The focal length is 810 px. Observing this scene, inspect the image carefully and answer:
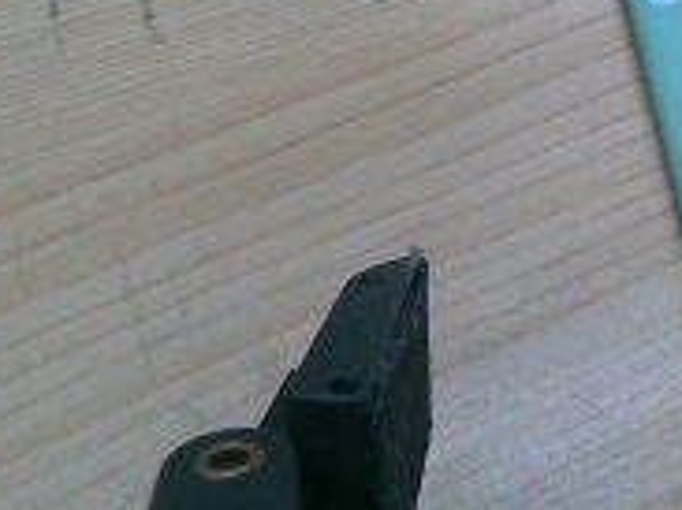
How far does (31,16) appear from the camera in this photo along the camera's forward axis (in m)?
0.215

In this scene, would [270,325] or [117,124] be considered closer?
[270,325]

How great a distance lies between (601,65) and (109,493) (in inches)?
5.38

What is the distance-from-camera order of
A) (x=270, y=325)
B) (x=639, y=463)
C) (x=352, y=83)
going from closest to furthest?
(x=639, y=463), (x=270, y=325), (x=352, y=83)

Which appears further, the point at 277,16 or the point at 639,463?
the point at 277,16

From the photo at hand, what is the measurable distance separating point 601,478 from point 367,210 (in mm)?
73

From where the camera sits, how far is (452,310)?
6.24 inches

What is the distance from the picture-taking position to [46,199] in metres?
0.187

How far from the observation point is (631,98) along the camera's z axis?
0.580ft

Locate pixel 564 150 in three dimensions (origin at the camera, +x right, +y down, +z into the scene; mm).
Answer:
(49, -23, 173)

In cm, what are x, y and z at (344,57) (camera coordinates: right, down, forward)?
(0.2, -4.6, 19.5)

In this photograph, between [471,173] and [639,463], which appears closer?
[639,463]

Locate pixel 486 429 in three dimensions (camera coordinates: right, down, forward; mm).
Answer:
(27, 32, 146)

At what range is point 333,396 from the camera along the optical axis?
76 millimetres

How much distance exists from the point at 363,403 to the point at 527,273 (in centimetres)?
9.3

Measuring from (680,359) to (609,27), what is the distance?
86 mm

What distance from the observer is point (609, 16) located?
19.0cm

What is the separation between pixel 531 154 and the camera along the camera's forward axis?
0.570 feet

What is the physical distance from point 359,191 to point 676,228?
0.067 metres

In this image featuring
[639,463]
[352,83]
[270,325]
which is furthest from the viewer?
[352,83]

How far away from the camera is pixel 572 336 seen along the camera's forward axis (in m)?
0.152

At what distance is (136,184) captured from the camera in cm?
18.6

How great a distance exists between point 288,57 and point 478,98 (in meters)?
0.046
